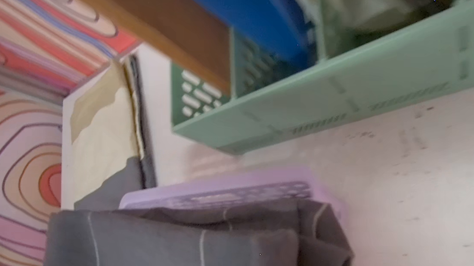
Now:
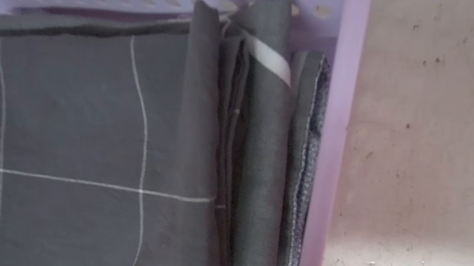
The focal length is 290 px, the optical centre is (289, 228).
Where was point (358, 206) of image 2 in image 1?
out of view
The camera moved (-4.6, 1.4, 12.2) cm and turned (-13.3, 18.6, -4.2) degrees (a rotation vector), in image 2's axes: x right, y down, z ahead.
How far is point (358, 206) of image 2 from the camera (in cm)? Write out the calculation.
Same point in image 1: out of view, so can't triangulate
Estimated depth ≈ 15.9 cm
